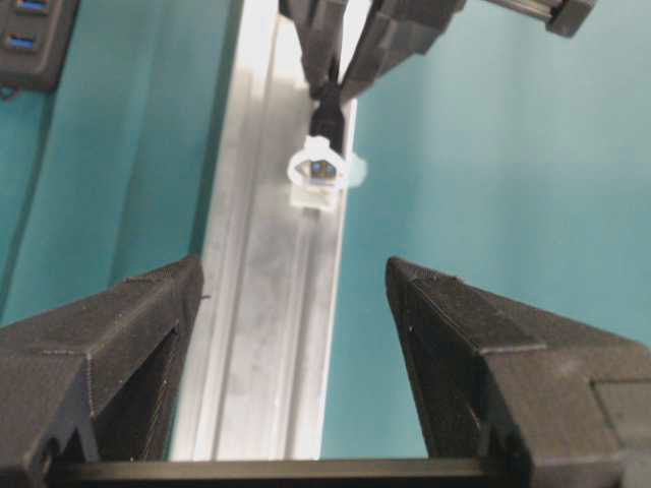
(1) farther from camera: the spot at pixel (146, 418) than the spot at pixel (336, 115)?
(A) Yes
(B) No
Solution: B
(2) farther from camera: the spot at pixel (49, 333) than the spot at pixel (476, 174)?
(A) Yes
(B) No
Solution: B
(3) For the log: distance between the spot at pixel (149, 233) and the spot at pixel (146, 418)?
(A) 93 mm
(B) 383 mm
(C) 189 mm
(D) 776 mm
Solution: C
